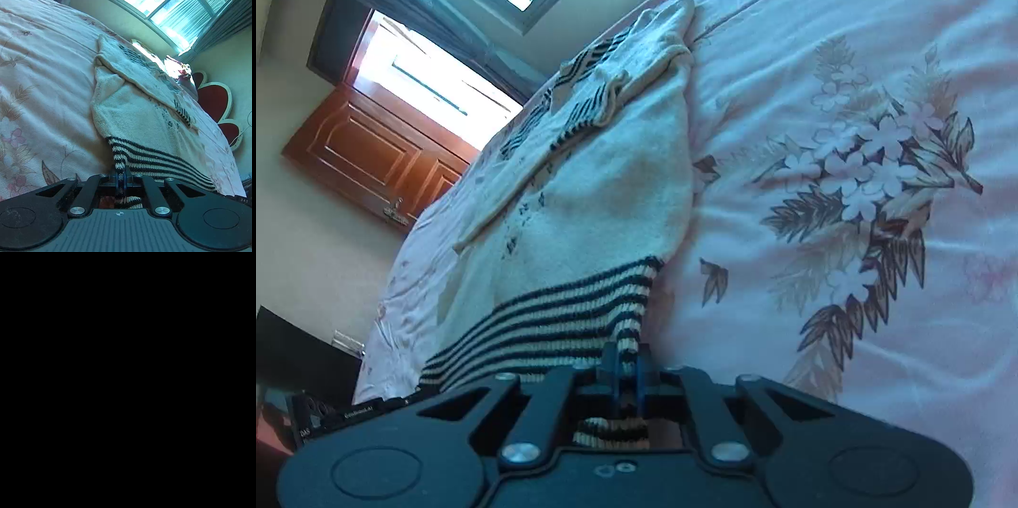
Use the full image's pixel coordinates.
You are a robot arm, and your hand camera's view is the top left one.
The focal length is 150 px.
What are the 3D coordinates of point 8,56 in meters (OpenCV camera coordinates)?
(-0.165, -0.103, 0.136)

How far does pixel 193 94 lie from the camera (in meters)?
1.599

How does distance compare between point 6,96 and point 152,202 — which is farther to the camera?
point 6,96

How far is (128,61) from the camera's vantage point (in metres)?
0.380

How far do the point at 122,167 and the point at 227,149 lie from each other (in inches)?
40.32

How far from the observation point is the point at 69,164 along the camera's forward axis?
0.431ft

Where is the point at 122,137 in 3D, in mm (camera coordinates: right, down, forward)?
(-4, 16, 196)

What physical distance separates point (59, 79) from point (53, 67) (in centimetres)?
2.7

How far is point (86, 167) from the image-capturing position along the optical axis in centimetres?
14.3

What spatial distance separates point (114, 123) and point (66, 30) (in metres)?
0.288

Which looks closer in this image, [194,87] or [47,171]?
[47,171]

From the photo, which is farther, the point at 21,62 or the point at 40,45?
the point at 40,45

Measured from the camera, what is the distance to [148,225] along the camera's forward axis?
49mm

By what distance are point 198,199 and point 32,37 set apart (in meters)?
0.316

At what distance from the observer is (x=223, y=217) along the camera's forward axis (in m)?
0.046

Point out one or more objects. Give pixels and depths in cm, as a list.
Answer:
- smooth printed cotton-like bedsheet (23, 97): 13.0 cm

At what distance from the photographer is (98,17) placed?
148.4 cm

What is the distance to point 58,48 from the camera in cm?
22.0
